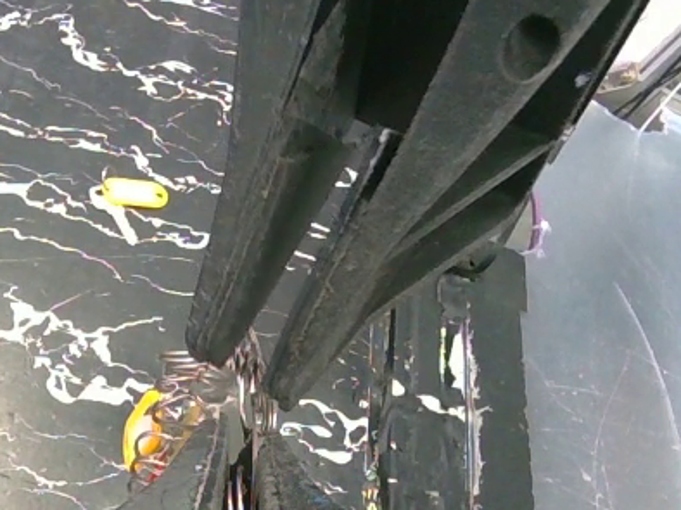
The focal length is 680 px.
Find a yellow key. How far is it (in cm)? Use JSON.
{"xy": [118, 191], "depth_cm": 48.9}
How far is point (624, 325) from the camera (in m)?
0.623
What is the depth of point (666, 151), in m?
0.794
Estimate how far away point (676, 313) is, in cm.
65.9
